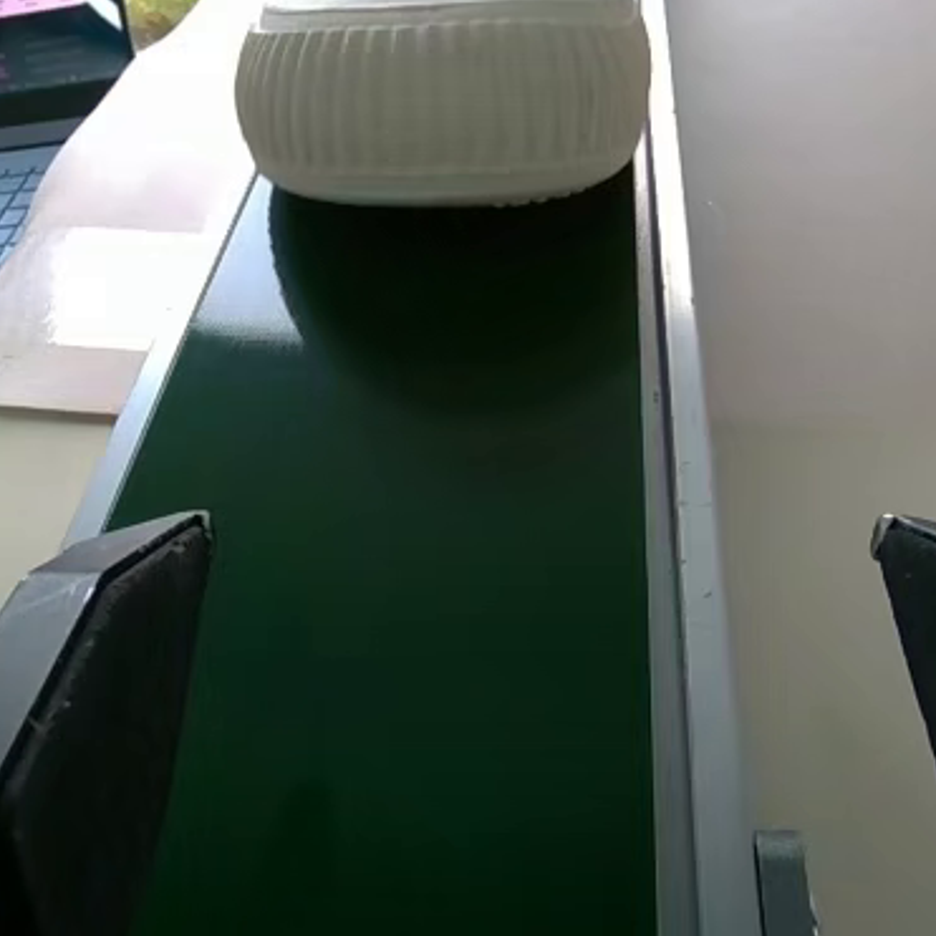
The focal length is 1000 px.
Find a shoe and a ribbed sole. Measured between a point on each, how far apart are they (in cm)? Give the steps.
Shoe: pixel (455, 56), depth ≈ 17.3 cm
Ribbed sole: pixel (427, 112), depth ≈ 17.7 cm
Difference in the image plane ≈ 1.0 cm
Depth difference = 17.7 - 17.3 = 0.4 cm
Distance = √(difference in the image plane² + depth difference²) = √(1.0² + 0.4²) = 1.1 cm
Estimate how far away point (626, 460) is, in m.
0.15
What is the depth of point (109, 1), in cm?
45.5
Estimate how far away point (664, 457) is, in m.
0.15
